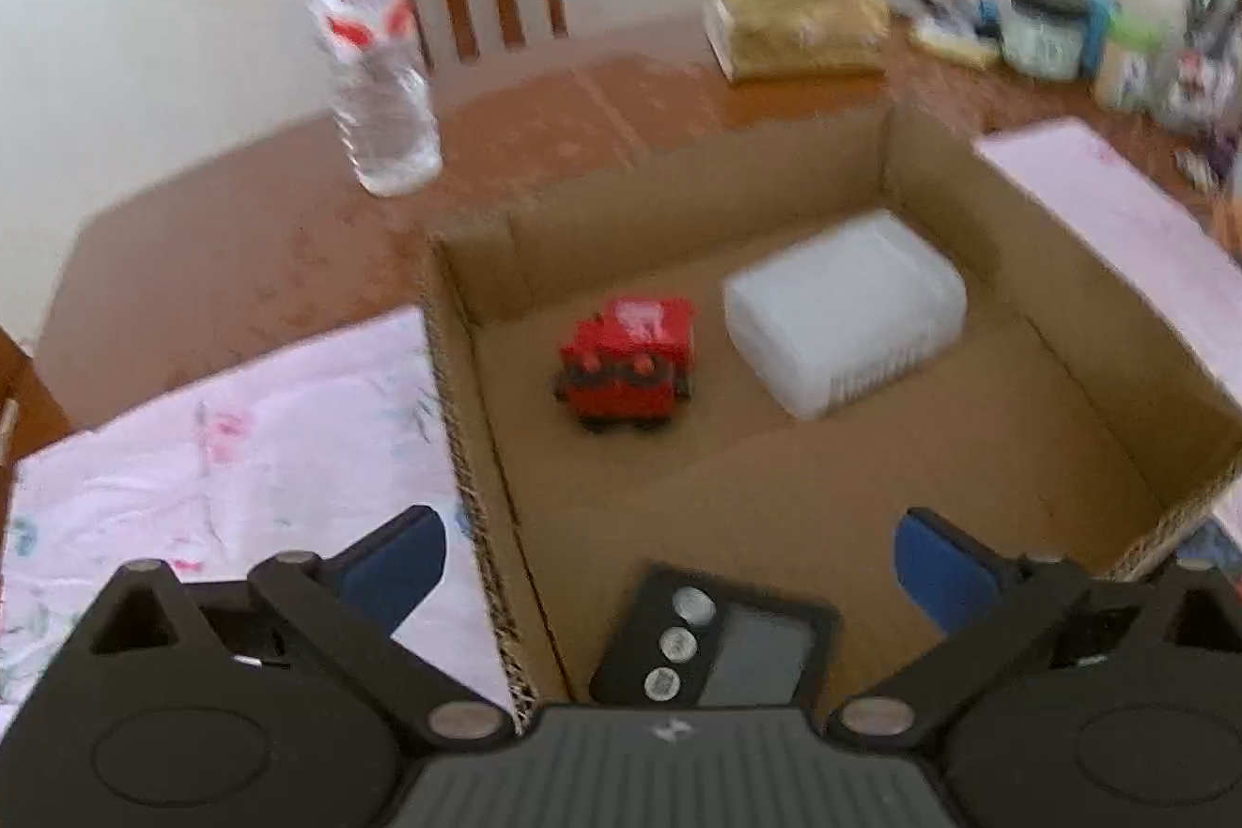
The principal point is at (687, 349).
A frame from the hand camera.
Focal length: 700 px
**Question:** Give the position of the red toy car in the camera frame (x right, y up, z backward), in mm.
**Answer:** (-16, -4, -270)

